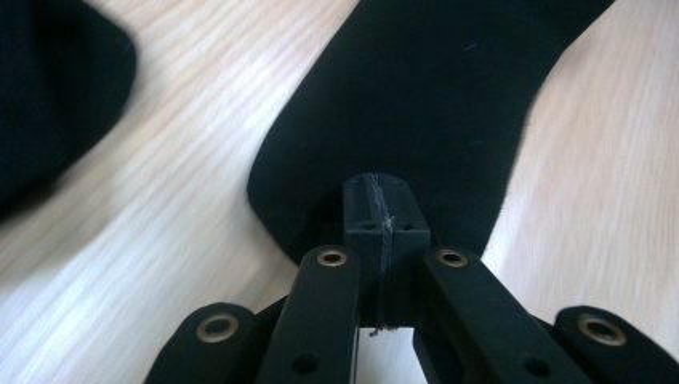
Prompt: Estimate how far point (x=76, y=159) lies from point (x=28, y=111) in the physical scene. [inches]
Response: 0.7 in

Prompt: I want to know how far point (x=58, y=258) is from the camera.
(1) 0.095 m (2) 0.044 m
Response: (1) 0.095 m

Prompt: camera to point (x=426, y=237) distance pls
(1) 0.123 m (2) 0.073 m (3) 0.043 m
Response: (2) 0.073 m

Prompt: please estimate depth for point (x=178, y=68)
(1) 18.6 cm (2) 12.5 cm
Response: (2) 12.5 cm

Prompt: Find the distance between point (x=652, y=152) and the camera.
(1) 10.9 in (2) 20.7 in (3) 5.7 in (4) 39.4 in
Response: (3) 5.7 in

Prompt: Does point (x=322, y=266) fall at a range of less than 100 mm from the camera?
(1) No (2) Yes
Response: (2) Yes

